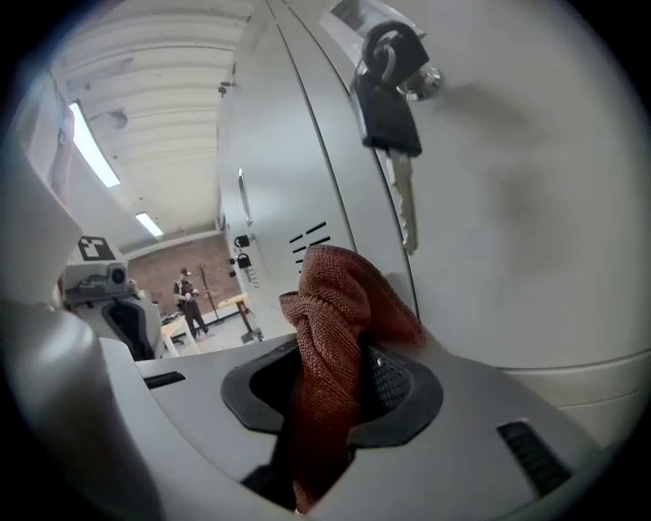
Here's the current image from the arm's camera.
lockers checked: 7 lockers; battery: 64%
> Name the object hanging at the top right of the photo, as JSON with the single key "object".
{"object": "keys"}
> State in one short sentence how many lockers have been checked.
7 lockers have been checked.
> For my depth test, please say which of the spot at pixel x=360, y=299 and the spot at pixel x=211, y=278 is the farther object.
The spot at pixel x=211, y=278, by depth.
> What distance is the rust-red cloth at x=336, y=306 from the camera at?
The depth is 8.4cm.
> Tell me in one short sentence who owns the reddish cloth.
I can't tell from the photo who owns the cloth.
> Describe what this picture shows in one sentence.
A wrist or gripper camera looks past a reddish-brown cloth toward pale cabinet doors with keys hanging from a lock, while a person stands in the background of a room with ceiling lights.
